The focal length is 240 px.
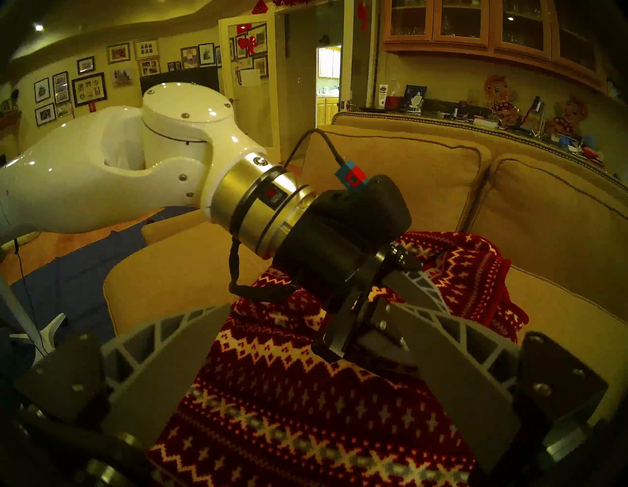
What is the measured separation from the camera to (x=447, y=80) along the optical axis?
1735 mm

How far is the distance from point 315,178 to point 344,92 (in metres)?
1.286

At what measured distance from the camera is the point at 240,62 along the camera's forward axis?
3.156 m

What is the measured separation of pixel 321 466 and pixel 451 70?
8.084 feet

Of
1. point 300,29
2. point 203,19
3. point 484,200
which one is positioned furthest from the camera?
point 203,19

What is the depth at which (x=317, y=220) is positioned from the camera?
0.170m

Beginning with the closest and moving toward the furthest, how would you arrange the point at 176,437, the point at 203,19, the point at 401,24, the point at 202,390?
the point at 176,437 → the point at 202,390 → the point at 401,24 → the point at 203,19

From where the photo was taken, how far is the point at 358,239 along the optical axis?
164 millimetres

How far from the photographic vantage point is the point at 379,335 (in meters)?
0.155

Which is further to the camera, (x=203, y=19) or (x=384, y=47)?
(x=203, y=19)

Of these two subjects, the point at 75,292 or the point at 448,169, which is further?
the point at 75,292

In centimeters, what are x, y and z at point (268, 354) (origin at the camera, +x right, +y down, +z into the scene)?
(-4.2, 11.7, 23.9)

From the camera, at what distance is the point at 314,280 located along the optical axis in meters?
0.173

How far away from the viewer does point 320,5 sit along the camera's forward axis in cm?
223.1

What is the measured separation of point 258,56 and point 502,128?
10.315 feet

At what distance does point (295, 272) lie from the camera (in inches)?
7.03

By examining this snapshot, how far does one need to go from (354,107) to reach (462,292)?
75.78 inches

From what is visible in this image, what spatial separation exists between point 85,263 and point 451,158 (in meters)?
2.337

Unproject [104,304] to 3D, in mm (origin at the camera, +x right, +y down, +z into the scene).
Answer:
(-1203, 373, 1226)

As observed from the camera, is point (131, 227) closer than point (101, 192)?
No

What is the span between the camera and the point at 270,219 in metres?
0.170

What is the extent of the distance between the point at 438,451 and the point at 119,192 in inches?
11.38

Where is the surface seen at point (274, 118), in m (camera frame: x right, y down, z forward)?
(-0.508, -1.757, 3.324)
